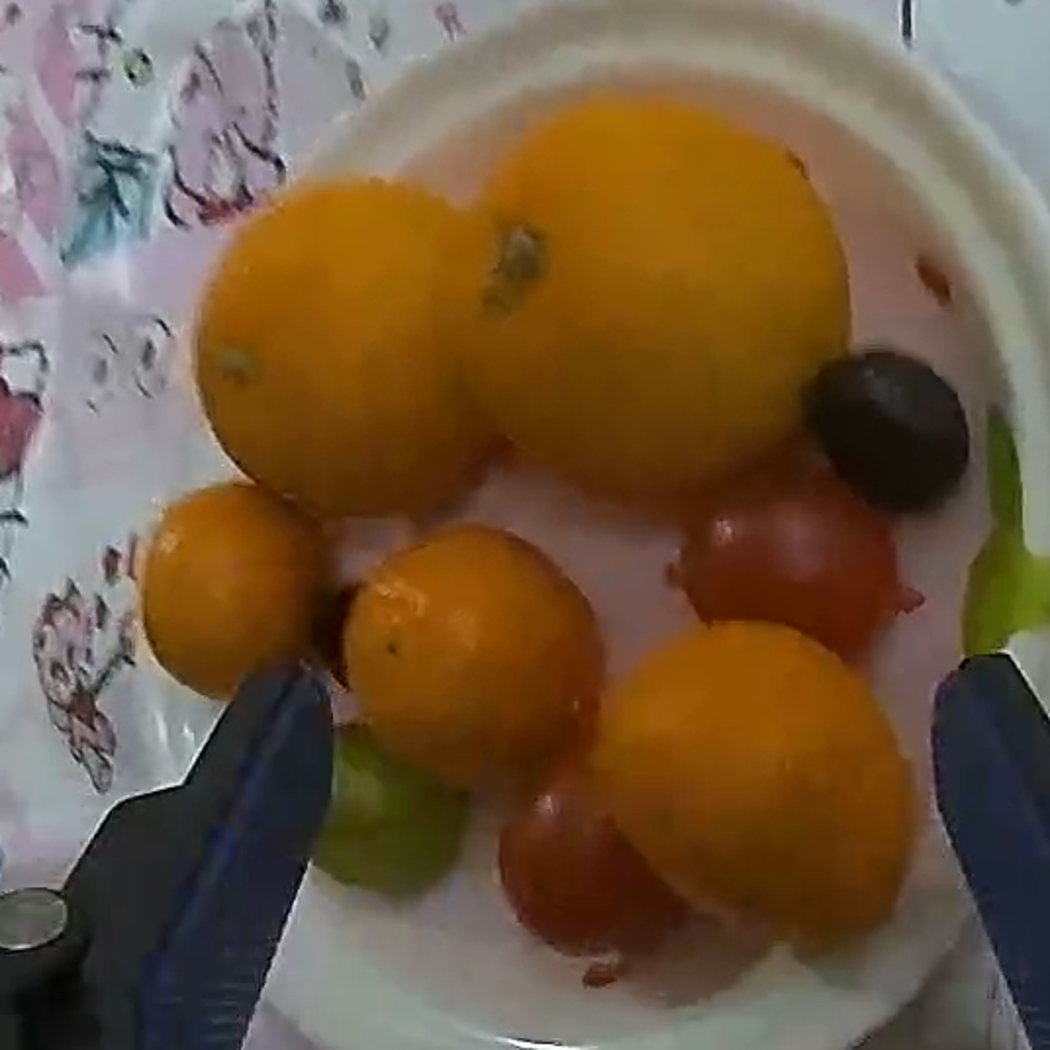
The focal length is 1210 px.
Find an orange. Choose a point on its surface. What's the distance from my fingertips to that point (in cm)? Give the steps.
Where the fingertips would meet: at (639, 710), depth ≈ 12.9 cm
Orange: at (334, 384), depth ≈ 19.8 cm
Ahead = object depth - fingertip depth = 19.8 - 12.9 = 6.9 cm
Right of the fingertips ≈ -5.0 cm
Down from the fingertips ≈ -3.5 cm
Straight-line distance = sqrt(ahead^2 + right^2 + down^2) = sqrt(6.9^2 + (-5.0)^2 + (-3.5)^2) = 9.2 cm
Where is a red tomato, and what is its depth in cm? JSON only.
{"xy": [572, 880], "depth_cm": 16.9}
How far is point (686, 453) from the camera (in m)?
0.17
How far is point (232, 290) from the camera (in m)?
0.21
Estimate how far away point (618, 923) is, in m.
0.17
